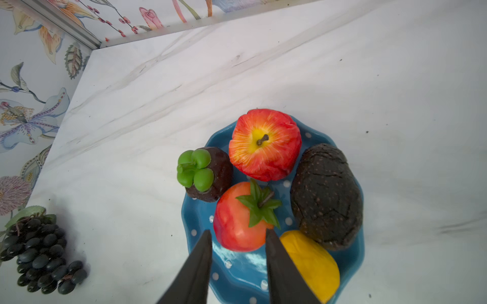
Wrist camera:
**Question:** closer one? the green-topped dark fruit near (205, 167) / the lemon
**Answer:** the lemon

**Question:** Does the green-topped dark fruit near (205, 167) have a width larger than 3.3 centimeters?
**Answer:** yes

**Question:** What's farther from the viewpoint: the red apple near (264, 147) or the blue dotted fruit bowl?
**Answer:** the blue dotted fruit bowl

**Question:** Set the gripper width for the red apple near (264, 147): how wide is it?
**Answer:** 6.2 centimeters

